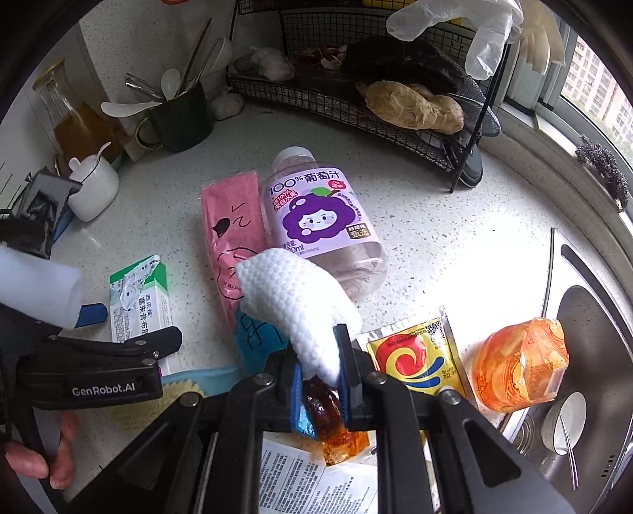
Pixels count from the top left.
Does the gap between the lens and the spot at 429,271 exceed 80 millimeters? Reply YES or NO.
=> YES
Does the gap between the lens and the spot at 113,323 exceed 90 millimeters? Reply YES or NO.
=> YES
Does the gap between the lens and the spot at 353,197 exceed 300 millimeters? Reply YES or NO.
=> NO
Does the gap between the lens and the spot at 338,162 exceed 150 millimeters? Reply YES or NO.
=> YES
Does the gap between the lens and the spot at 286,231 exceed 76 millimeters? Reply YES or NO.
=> YES
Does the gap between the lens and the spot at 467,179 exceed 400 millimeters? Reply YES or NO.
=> NO
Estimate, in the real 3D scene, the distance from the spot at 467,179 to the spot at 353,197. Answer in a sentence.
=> The spot at 353,197 lies at a distance from the spot at 467,179 of about 149 millimeters.
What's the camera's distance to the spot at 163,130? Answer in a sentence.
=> Looking through the camera, the spot at 163,130 is about 237 millimeters away.
